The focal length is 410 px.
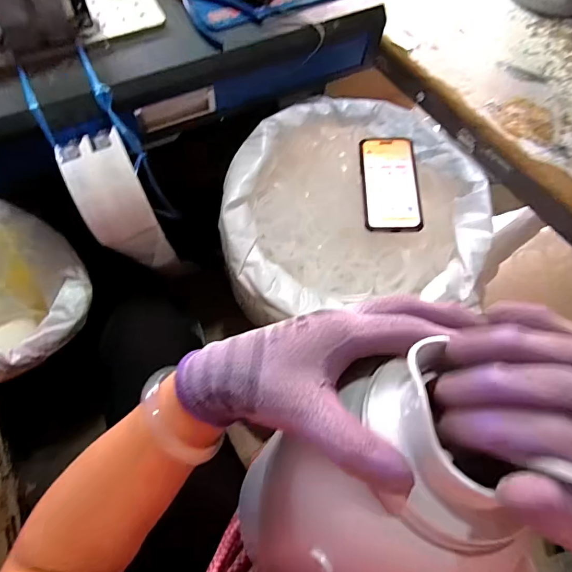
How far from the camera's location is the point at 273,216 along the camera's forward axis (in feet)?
2.050

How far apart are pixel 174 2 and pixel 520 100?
49.7cm

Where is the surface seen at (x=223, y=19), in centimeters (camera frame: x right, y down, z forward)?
(-8.2, -34.8, 51.0)

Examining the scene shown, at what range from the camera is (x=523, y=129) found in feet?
1.819

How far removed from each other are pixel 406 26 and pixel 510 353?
637 mm

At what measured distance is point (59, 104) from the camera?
457 mm

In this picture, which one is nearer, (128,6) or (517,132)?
(128,6)

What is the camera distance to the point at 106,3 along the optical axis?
503 millimetres

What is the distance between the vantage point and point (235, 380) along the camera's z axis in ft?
0.787

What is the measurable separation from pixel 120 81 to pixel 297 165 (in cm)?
29.2

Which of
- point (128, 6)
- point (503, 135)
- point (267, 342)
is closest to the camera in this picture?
point (267, 342)

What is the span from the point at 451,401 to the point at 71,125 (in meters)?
0.500

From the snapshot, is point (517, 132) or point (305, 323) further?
point (517, 132)

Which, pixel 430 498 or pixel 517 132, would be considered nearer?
pixel 430 498

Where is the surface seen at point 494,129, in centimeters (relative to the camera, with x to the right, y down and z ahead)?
(28.1, -21.3, 55.3)

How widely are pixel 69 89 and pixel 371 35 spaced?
16.47 inches

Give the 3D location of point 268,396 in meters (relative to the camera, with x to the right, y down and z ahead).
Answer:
(-0.010, 0.060, 0.228)

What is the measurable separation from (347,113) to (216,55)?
22.3 cm

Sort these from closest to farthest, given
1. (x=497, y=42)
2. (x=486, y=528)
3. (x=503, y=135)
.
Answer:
(x=486, y=528)
(x=503, y=135)
(x=497, y=42)

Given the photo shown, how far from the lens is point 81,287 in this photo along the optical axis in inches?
25.47

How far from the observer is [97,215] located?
1.442 ft

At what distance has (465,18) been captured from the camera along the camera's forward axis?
674mm

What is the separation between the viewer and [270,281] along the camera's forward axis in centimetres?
57.7
